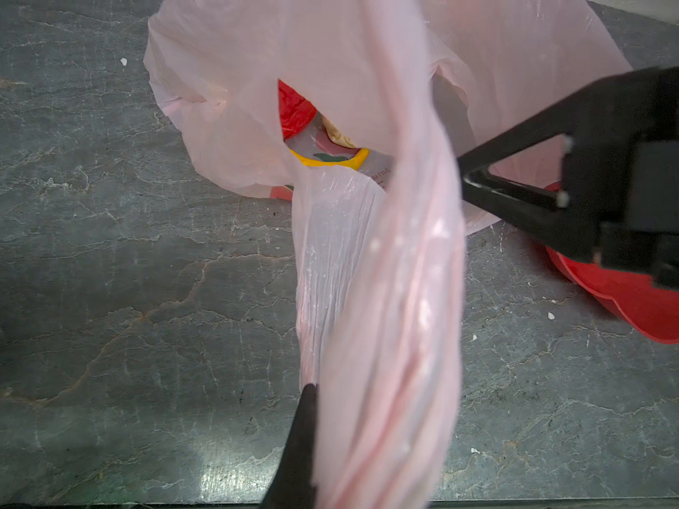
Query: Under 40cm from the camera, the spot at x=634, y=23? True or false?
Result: False
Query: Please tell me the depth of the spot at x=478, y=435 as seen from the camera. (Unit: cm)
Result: 27.4cm or so.
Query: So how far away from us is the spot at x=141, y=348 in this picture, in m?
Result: Estimated at 0.228m.
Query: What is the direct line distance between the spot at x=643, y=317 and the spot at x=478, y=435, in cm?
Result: They're about 20.6cm apart.
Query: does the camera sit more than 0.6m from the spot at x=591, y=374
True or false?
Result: False
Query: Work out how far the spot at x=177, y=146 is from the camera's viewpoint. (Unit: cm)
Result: It's 28.2cm away.
